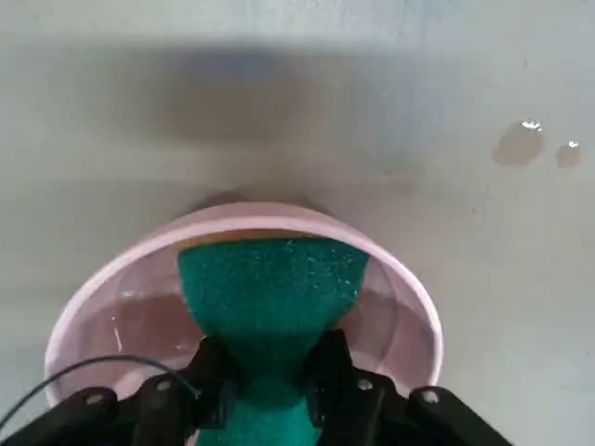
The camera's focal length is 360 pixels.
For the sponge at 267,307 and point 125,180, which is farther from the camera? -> point 125,180
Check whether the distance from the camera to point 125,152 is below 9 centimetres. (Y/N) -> N
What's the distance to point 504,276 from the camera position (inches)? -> roughly 7.3 inches
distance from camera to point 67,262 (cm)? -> roughly 15.8 centimetres
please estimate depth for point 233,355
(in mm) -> roughly 124 millimetres
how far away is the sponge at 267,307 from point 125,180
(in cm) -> roughly 7.8 centimetres
